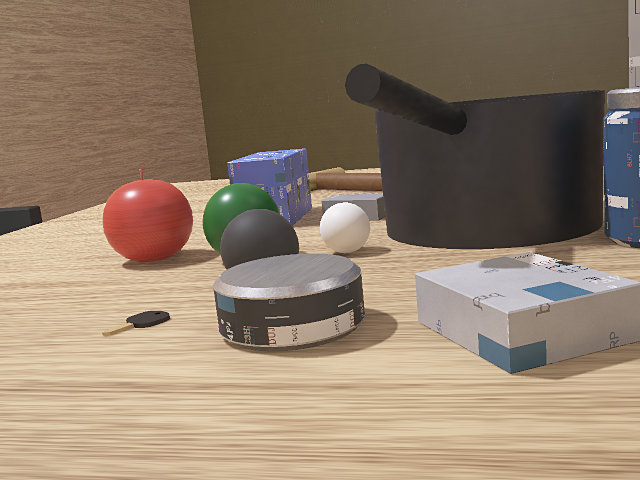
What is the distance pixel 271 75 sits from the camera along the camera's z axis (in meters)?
3.756

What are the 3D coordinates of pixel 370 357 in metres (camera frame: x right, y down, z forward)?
(0.025, 0.059, 0.339)

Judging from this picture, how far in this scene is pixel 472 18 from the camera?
3224mm

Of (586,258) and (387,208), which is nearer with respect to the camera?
(586,258)

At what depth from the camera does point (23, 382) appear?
1.149 feet

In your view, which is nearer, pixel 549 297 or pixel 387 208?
pixel 549 297

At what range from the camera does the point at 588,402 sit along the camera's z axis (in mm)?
270

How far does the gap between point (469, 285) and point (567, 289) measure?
47 mm

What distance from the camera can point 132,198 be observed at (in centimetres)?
58.4

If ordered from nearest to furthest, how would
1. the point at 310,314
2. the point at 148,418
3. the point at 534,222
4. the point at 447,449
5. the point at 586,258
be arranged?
the point at 447,449 → the point at 148,418 → the point at 310,314 → the point at 586,258 → the point at 534,222

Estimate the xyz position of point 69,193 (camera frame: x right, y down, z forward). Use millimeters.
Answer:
(-1145, -213, 3105)

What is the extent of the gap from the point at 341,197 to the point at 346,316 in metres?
0.393

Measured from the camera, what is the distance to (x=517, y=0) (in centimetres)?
312.0

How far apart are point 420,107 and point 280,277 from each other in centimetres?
15.1

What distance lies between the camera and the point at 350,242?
55.9cm

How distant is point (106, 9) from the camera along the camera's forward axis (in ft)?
10.853

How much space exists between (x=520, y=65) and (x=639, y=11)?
2632mm

